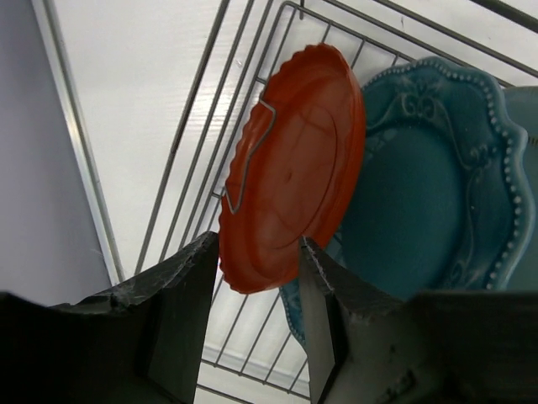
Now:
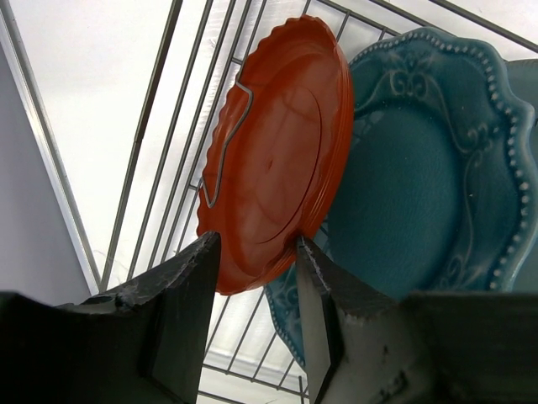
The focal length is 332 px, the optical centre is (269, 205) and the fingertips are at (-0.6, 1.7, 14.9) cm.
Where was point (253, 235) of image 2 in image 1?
[270, 240]
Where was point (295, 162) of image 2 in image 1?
[313, 175]
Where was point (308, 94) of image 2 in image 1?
[325, 113]
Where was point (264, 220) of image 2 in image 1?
[281, 228]
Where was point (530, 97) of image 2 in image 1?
[530, 120]
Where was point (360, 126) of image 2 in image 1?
[373, 143]
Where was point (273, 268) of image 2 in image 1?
[288, 271]
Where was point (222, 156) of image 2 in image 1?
[245, 167]
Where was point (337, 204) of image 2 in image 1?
[352, 213]
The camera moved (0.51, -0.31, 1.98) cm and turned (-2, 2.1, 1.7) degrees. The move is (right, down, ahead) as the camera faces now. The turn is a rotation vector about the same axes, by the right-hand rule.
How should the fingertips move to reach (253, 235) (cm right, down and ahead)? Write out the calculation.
Match in image 1: (270, 240)
Lens distortion: small
Without the rotation = (270, 240) rotated by (2, -2.1, -1.7) degrees = (259, 228)
Disparity in y = 228 - 235 = -7 px, too small to triangulate
Depth: about 21.0 cm
Right of the camera = (x - centre x) * depth / focal length = (253 - 269) * 21.0 / 332 = -1.0 cm
Down from the camera = (y - centre y) * depth / focal length = (235 - 205) * 21.0 / 332 = 1.9 cm
Offset = (right, down, depth) - fingertips = (-1.0, 1.9, 21.0) - (-0.6, 1.7, 14.9) = (-0.4, 0.2, 6.1) cm
Is that point where the fingertips would close? no
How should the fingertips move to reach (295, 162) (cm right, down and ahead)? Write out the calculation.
Match in image 1: (313, 175)
Lens distortion: small
Without the rotation = (313, 175) rotated by (2, -2.1, -1.7) degrees = (300, 162)
Disparity in x = 300 - 295 = 5 px, too small to triangulate
Depth: about 18.8 cm
Right of the camera = (x - centre x) * depth / focal length = (295 - 269) * 18.8 / 332 = 1.5 cm
Down from the camera = (y - centre y) * depth / focal length = (162 - 205) * 18.8 / 332 = -2.4 cm
Offset = (right, down, depth) - fingertips = (1.5, -2.4, 18.8) - (-0.6, 1.7, 14.9) = (2.1, -4.1, 3.9) cm
Is that point where the fingertips would close? no
